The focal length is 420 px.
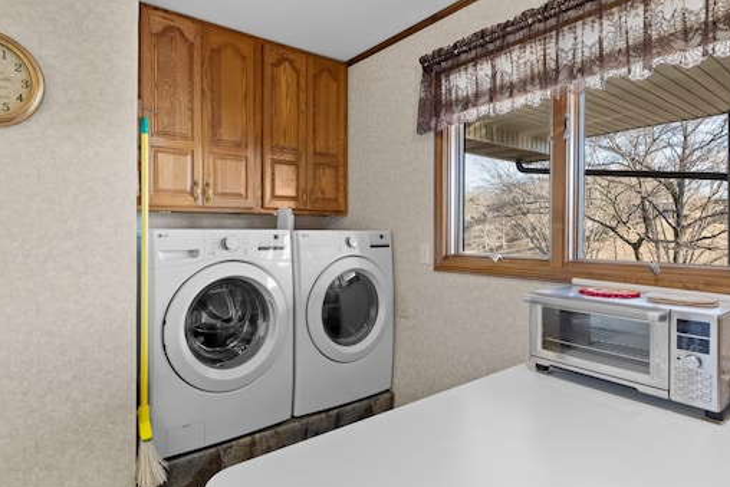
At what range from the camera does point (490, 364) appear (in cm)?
204

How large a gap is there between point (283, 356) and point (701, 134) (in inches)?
74.8

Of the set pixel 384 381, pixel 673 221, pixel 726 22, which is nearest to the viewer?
pixel 726 22

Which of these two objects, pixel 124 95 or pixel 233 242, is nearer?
pixel 124 95

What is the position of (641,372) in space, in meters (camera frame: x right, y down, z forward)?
(0.78, 0.37, 1.28)

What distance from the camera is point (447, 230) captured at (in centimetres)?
228

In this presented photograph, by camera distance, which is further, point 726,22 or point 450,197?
point 450,197

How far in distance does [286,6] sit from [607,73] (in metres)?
1.50

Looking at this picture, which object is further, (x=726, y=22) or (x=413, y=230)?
(x=413, y=230)

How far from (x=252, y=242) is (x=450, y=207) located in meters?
1.05

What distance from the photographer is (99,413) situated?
4.86 ft

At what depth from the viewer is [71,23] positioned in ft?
4.54

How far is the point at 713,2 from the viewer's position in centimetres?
137

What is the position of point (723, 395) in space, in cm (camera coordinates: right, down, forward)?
(90, 38, 116)

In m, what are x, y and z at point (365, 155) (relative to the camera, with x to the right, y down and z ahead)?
(0.00, -0.56, 2.71)

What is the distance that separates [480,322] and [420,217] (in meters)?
0.65

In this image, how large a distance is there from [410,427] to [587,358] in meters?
0.72

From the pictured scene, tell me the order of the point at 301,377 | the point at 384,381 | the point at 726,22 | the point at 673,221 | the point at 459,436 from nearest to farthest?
the point at 459,436
the point at 726,22
the point at 673,221
the point at 301,377
the point at 384,381

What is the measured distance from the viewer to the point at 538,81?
1.79 metres

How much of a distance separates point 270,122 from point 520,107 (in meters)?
1.36

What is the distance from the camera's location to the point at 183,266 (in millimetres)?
1742

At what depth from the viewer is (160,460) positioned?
1.64 m

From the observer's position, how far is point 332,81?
276 centimetres
